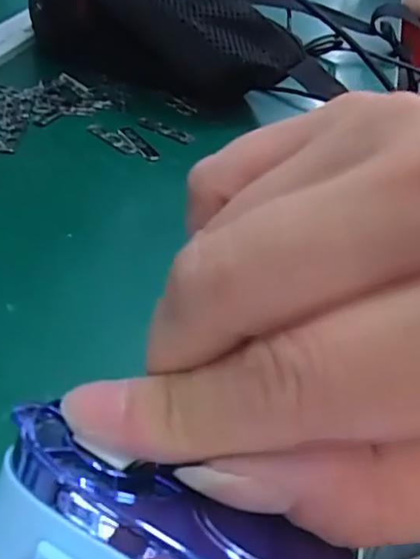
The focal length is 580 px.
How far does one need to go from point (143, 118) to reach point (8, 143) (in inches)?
3.64

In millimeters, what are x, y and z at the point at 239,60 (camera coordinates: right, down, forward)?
(18, -140, 377)

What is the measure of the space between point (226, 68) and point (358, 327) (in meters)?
0.324

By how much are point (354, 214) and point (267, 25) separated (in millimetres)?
328

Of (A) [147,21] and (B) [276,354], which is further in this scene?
(A) [147,21]

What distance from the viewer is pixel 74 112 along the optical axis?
1.281 ft

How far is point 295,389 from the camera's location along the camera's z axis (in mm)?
93

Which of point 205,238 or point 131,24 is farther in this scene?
point 131,24

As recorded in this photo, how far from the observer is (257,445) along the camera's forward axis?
98 mm

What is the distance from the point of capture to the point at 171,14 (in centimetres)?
37.0

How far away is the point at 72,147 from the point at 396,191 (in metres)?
0.302

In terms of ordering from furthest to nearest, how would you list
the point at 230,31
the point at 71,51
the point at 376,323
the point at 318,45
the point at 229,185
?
1. the point at 318,45
2. the point at 71,51
3. the point at 230,31
4. the point at 229,185
5. the point at 376,323

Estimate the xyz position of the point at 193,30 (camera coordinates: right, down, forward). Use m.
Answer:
(-0.011, -0.160, 0.376)

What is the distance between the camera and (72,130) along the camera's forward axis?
0.373 m

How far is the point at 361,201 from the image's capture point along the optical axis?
0.095 metres

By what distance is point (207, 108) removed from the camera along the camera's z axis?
409 mm

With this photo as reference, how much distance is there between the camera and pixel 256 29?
38.1cm

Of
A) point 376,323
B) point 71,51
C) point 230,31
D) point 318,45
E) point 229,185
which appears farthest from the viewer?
point 318,45

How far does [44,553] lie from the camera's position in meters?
0.094

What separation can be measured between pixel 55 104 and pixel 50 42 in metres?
0.070

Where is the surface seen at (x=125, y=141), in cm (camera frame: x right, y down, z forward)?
(-5.3, -8.6, 36.3)

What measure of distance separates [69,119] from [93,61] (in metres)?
0.070

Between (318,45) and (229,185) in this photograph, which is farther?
(318,45)
